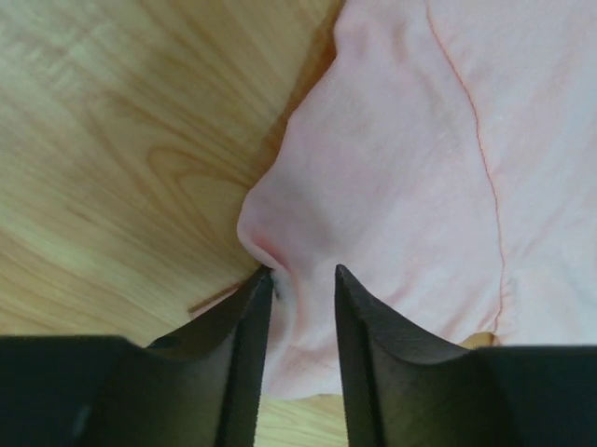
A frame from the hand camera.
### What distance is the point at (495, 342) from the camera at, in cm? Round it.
27 cm

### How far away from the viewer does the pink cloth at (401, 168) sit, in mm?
148 mm

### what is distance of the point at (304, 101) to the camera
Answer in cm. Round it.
12 cm

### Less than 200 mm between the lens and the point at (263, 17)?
yes

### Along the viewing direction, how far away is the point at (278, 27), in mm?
104 mm

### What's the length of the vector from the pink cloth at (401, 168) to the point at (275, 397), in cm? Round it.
14 cm

